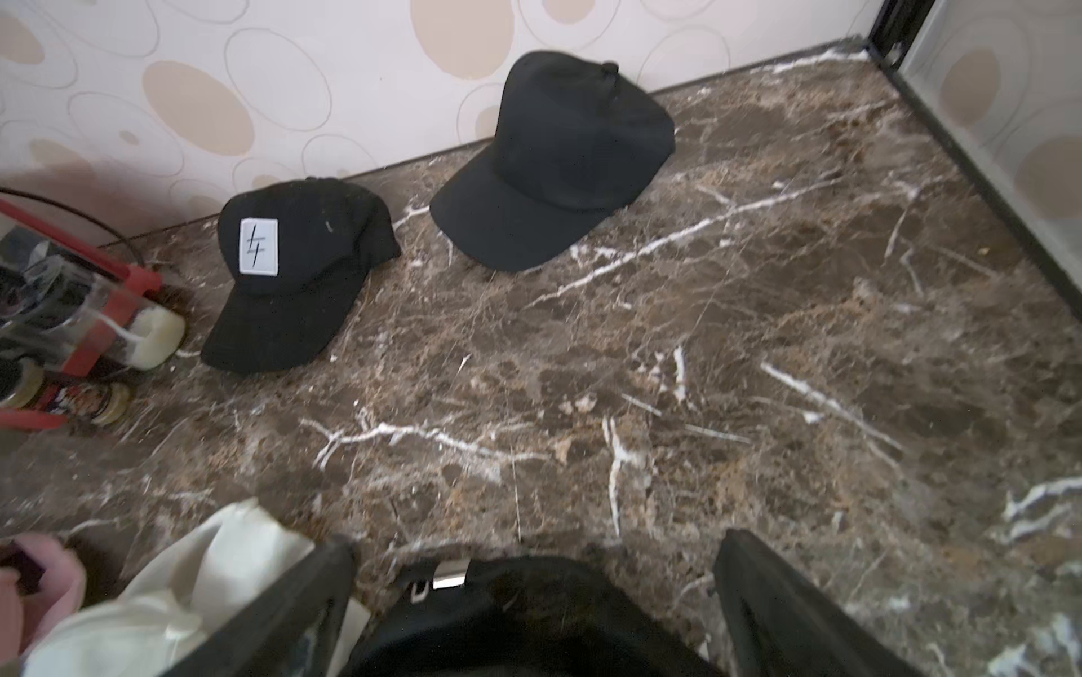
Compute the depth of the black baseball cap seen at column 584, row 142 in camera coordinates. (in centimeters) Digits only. 30.8
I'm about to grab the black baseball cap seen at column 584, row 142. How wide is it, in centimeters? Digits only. 13.4
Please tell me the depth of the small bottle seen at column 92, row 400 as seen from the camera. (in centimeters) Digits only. 37.1
